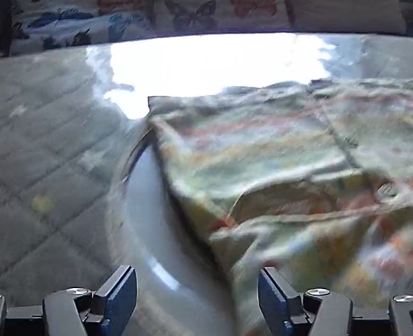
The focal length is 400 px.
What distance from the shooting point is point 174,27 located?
64.26 inches

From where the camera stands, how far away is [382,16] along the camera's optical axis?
5.636 ft

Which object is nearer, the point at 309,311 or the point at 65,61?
the point at 309,311

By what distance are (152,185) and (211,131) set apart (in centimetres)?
8.4

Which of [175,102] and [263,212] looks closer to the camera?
[263,212]

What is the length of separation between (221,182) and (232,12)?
1.52 metres

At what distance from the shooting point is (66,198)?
0.880ft

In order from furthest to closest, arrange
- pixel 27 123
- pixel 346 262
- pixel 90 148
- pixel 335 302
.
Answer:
pixel 27 123
pixel 90 148
pixel 346 262
pixel 335 302

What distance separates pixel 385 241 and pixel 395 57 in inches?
15.84

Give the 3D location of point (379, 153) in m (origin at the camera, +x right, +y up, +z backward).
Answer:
(0.149, 0.013, -0.316)

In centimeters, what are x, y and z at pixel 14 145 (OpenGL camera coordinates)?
(-17.3, 2.1, -32.6)

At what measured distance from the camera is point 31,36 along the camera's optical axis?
1.42 meters

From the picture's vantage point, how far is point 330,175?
0.924 feet

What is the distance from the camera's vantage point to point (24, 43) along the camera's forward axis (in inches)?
55.32

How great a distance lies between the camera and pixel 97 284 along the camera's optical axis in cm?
21.0

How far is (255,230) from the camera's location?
0.23m

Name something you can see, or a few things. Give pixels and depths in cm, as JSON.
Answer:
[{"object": "patterned garment", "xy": [356, 173], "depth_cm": 28.6}]

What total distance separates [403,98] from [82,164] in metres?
0.33
